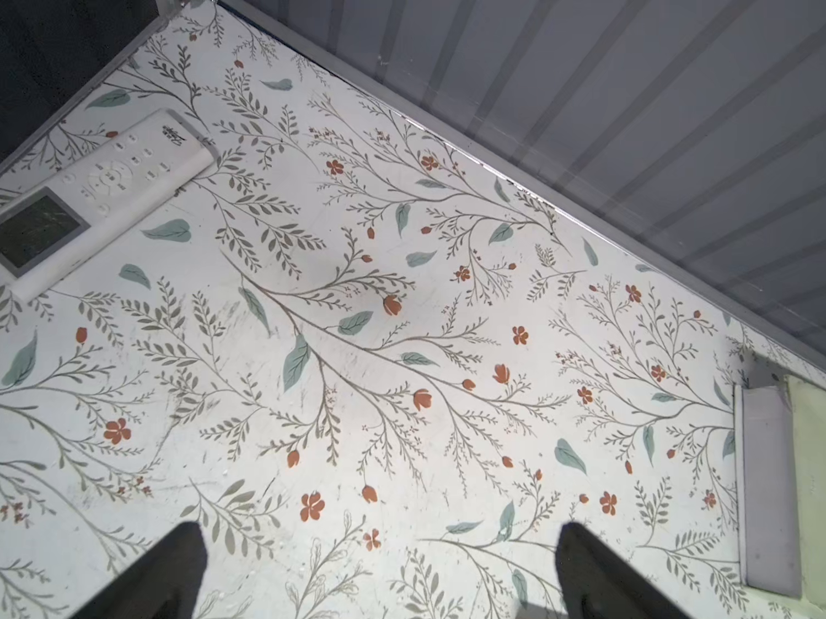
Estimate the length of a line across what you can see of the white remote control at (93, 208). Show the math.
Real size ≈ 5.4 cm
Endpoints: (65, 168), (114, 238)
Size in pixels = sqrt((114 - 65)^2 + (238 - 168)^2) = 85 px
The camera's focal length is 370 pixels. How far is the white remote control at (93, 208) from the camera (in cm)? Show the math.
Distance = focal length * real size / size in pixels = 370 * 5.4 / 85 = 23.5 cm
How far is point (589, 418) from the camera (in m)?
0.316
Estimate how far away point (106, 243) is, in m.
0.253
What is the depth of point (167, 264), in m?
0.265
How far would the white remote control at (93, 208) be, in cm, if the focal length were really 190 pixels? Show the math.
Distance = focal length * real size / size in pixels = 190 * 5.4 / 85 = 12.1 cm
